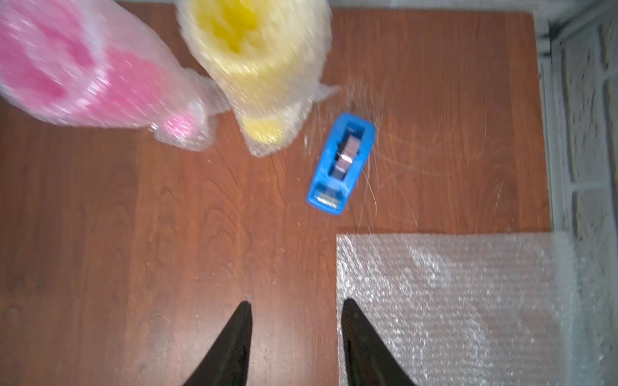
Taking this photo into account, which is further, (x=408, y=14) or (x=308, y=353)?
(x=408, y=14)

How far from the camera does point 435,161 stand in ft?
1.046

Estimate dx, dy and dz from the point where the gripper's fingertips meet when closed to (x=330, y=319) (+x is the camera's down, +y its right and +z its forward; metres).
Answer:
(0.113, 0.036, 0.201)

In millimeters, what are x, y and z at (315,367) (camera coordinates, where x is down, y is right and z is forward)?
(220, 21, 288)

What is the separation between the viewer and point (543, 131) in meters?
0.326

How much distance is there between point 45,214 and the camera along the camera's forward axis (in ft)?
0.993

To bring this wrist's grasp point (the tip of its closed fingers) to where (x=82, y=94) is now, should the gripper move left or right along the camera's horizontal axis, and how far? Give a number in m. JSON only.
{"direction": "left", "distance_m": 0.148}

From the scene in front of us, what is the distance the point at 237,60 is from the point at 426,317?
35.8cm

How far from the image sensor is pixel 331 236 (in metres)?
0.306

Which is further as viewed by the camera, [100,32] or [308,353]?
[308,353]

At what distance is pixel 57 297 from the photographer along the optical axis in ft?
0.959

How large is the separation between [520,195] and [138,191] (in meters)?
0.553

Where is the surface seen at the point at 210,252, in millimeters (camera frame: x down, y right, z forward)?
(80, -125, 301)

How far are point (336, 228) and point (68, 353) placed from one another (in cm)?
39.1

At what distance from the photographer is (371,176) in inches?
12.38

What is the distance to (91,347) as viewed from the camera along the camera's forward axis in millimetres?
287

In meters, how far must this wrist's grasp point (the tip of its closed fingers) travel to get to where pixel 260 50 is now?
0.164

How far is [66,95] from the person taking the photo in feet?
0.464

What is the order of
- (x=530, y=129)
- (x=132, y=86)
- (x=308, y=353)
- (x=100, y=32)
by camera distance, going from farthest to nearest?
(x=530, y=129) > (x=308, y=353) > (x=132, y=86) > (x=100, y=32)

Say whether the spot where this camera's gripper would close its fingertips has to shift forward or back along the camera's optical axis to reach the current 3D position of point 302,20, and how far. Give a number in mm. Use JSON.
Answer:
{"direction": "forward", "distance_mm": 52}

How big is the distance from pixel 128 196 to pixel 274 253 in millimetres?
220

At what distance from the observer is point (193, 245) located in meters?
0.301

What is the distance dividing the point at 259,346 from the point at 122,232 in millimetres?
239

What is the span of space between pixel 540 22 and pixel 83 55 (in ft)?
1.909

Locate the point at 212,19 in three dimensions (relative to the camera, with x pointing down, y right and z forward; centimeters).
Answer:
(-11.4, -6.3, 15.5)

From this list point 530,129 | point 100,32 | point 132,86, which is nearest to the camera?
point 100,32

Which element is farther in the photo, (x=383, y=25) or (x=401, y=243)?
(x=383, y=25)
